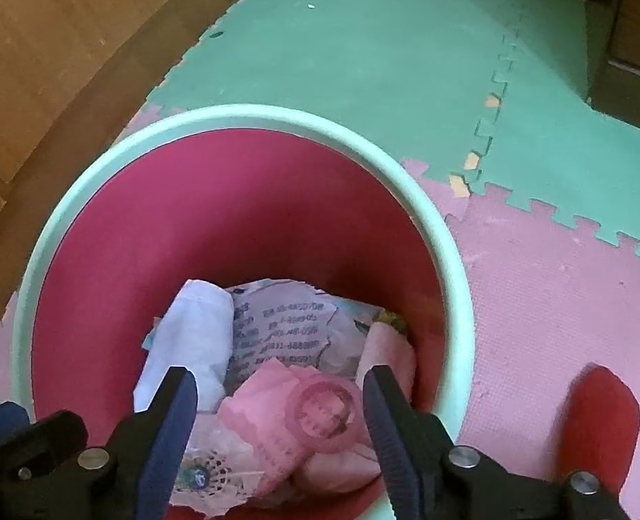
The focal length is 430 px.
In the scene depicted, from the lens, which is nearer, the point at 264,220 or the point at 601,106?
the point at 264,220

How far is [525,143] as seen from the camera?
482 mm

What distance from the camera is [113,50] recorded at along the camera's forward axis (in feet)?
1.791

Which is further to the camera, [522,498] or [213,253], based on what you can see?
[213,253]

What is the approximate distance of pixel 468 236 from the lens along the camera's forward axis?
17.57 inches

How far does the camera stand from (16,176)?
50.0 cm

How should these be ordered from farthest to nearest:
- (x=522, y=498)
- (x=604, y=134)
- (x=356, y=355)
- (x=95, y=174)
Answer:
(x=604, y=134) → (x=356, y=355) → (x=95, y=174) → (x=522, y=498)

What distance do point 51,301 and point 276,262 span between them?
16.8cm

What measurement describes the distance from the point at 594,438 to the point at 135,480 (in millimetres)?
387

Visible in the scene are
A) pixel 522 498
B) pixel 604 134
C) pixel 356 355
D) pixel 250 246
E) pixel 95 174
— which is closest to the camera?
pixel 522 498

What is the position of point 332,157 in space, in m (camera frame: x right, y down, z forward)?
(0.007, -0.054, 0.220)

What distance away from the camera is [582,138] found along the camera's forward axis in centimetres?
46.9

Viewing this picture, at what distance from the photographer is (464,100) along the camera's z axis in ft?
1.744

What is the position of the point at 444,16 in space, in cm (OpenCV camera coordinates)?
(22.2, -41.4, 62.3)

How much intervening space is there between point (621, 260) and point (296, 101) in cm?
48.1

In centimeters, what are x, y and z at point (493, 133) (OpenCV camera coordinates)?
(22.5, -16.1, 49.8)

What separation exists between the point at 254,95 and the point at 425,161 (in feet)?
0.948

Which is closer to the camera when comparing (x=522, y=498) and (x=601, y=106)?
(x=522, y=498)

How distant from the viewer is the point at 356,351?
280mm

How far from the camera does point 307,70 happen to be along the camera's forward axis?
61.8cm

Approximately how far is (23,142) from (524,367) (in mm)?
673

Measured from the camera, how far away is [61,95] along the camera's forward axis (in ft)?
1.633

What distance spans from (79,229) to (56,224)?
1.7cm
